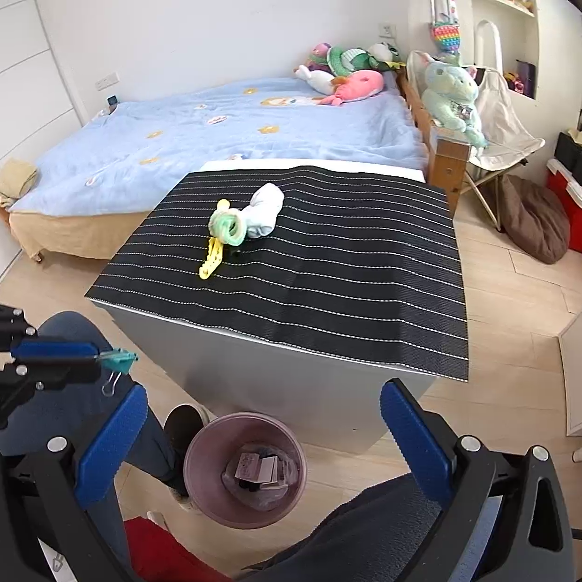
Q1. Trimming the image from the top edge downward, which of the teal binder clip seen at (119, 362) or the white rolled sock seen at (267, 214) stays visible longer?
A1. The teal binder clip

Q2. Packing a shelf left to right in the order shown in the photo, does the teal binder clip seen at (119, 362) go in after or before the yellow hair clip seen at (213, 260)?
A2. Before

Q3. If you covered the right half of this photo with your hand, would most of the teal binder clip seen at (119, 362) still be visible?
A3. Yes

